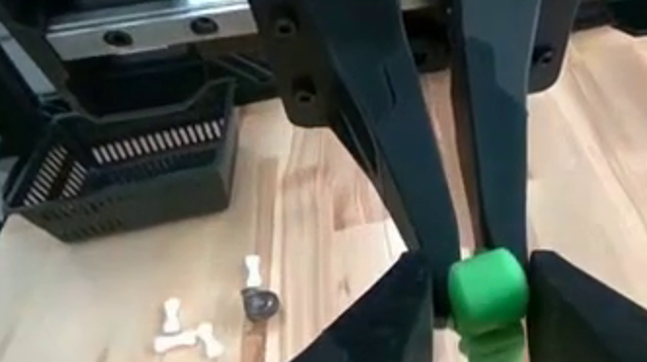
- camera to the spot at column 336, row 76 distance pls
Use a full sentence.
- The range from the camera to the spot at column 336, row 76 is 5.0 inches.
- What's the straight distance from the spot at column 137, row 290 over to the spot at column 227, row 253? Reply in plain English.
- Straight-line distance, the spot at column 137, row 290 to the spot at column 227, row 253: 2.5 inches.
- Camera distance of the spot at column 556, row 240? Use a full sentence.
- The range from the camera to the spot at column 556, row 240 is 15.0 inches.
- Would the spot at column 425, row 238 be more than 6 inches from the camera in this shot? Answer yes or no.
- no
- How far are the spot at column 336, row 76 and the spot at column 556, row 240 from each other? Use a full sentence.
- A straight line from the spot at column 336, row 76 to the spot at column 556, row 240 would be 11.7 inches long.
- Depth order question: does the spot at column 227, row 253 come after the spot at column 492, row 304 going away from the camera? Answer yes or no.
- yes
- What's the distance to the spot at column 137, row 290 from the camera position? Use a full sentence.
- The estimated depth of the spot at column 137, row 290 from the camera is 17.9 inches.
